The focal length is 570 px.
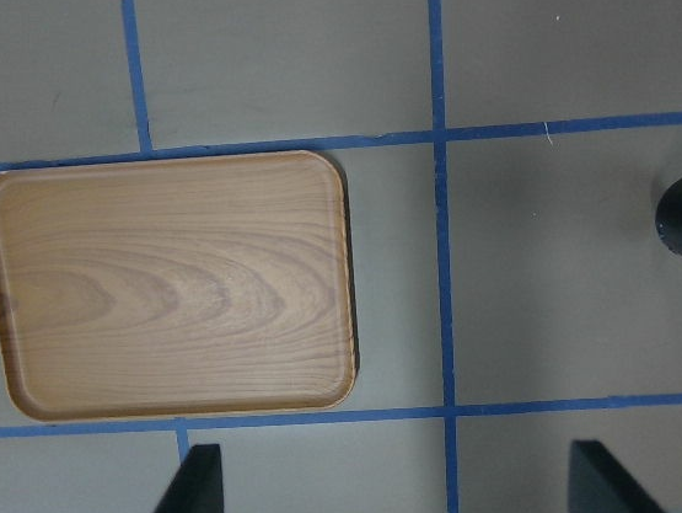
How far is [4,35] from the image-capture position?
46.3cm

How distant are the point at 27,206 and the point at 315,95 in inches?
10.32

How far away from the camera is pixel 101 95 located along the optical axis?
1.536ft

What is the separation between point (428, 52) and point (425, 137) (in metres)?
0.066

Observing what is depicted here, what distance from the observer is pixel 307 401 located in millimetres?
508

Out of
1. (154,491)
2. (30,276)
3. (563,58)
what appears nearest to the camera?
(563,58)

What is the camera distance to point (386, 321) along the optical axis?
0.493 m

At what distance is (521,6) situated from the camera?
440mm

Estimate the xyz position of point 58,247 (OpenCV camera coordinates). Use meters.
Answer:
(-0.243, -0.007, 0.492)

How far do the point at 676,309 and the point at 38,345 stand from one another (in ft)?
1.824

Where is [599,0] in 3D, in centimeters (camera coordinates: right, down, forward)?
(20.1, -19.9, 43.6)

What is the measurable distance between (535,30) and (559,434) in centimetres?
34.5

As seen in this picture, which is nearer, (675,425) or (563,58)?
(563,58)

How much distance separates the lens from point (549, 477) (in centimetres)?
51.4

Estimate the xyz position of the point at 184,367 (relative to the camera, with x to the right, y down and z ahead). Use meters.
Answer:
(-0.139, 0.098, 0.508)

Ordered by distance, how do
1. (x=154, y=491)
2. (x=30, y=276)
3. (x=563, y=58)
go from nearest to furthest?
(x=563, y=58) < (x=30, y=276) < (x=154, y=491)

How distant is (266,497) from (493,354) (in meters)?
0.247

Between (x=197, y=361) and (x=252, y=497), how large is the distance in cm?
14.1

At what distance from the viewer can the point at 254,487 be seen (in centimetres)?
52.9

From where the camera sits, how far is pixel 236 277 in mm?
490

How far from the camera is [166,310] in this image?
499 mm
